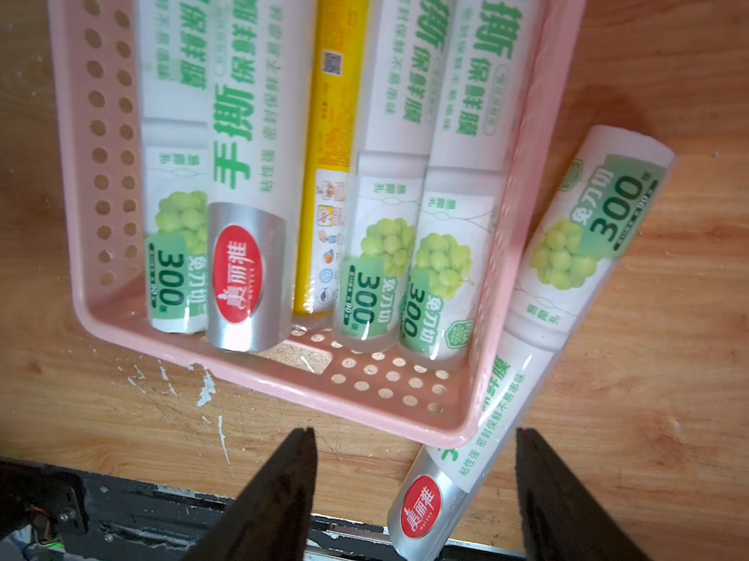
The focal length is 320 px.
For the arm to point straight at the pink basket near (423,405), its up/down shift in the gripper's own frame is 6cm down.
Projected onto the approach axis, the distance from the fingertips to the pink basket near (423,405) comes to 7cm.
